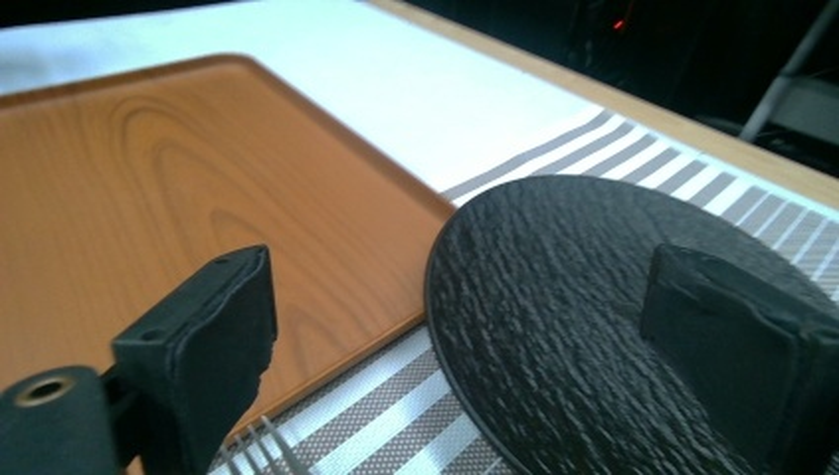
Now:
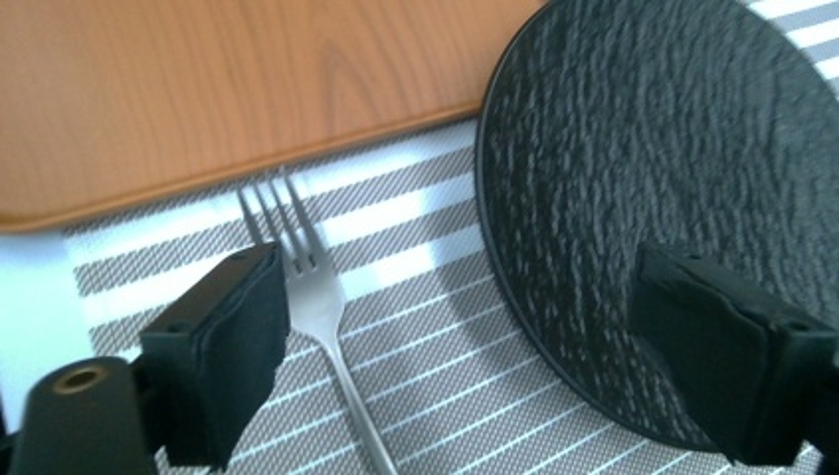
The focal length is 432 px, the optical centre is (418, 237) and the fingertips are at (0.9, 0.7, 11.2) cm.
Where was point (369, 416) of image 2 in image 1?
out of view
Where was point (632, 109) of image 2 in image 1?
[551, 268]
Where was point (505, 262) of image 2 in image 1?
[498, 430]
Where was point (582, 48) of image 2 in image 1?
[489, 240]
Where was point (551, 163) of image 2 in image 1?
[504, 331]
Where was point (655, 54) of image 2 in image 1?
[547, 226]
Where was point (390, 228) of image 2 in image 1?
[384, 446]
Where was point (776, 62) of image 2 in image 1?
[637, 201]
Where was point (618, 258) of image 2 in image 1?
[607, 391]
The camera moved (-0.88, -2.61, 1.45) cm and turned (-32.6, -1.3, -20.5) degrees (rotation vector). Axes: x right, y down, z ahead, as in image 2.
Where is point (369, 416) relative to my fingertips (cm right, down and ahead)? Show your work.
Same point in image 1: out of view, so can't triangulate
Depth by eye ≈ 16.1 cm
Right of the camera = (x − centre x) × depth / focal length = (369 − 418) × 16.1 / 432 = -1.8 cm
Down from the camera = (y − centre y) × depth / focal length = (416 − 237) × 16.1 / 432 = 6.7 cm
From the fingertips = (right, down, depth) − fingertips = (-1.8, 6.7, 16.1) − (0.9, 0.7, 11.2) = (-2.7, 6.0, 4.9) cm
Would the fingertips close on that exact spot? no
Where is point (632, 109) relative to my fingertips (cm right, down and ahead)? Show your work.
Same point in image 1: (551, 268)
Lens distortion: small
Corrected for the turn = (551, 268) rotated by (32.6, 1.3, 20.5) degrees = (601, 64)
Parallax in y = 64 − 109 = -45 px
Pixels from centre = 64 − 237 = -173 px
Depth = (focal length × move down − pixels from centre × move ahead) / parallax = (432 × (-2.61) − (-173) × 1.45) / (-45) = (-1127.52 − (-250.85)) / (-45) = -876.67 / (-45) = 19.5 cm
Right of the camera = (x − centre x) × depth / focal length = (632 − 418) × 19.5 / 432 = 9.7 cm
Down from the camera = (y − centre y) × depth / focal length = (109 − 237) × 19.5 / 432 = -5.8 cm
From the fingertips = (right, down, depth) − fingertips = (9.7, -5.8, 19.5) − (0.9, 0.7, 11.2) = (8.8, -6.5, 8.3) cm
Would the fingertips close on that exact spot? no
